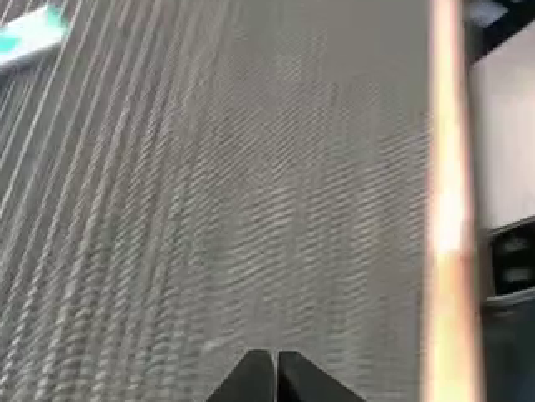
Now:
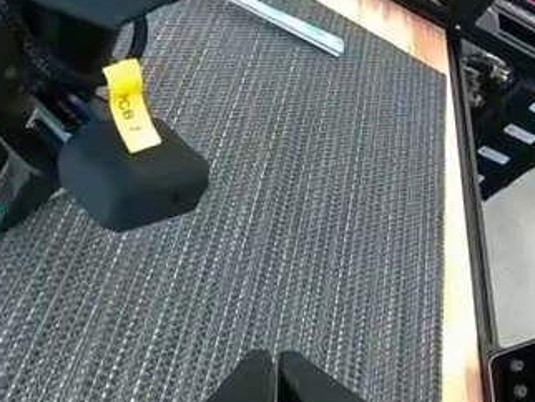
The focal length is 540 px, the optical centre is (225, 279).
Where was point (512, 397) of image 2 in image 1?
[505, 282]
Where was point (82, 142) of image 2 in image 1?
out of view
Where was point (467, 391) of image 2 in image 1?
[456, 277]
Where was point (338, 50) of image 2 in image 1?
out of view
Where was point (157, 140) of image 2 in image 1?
out of view
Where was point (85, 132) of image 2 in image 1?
out of view
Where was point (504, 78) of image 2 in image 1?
out of view
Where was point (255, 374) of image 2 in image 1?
on the gripper
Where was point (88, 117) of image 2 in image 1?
out of view
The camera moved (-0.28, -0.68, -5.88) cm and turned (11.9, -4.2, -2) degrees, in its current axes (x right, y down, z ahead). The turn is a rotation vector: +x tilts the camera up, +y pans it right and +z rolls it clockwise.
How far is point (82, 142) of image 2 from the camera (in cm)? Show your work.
Same point in image 1: out of view, so can't triangulate
Estimated depth ≈ 20.9 cm
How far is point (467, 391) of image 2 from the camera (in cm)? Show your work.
Same point in image 1: (456, 277)
Lens distortion: small
Corrected for the turn = (456, 277) rotated by (-11.9, 4.2, 2) degrees = (509, 402)
Shift in x = 509 − 467 = 42 px
Pixels from centre = 509 − 225 = 284 px
Depth = (focal length × move right − pixels from centre × move ahead) ÷ shift = (540 × (-0.28) − 284 × (-5.88)) ÷ 42 = (-151.2 − (-1669.92)) ÷ 42 = 1518.72 ÷ 42 = 36.2 cm
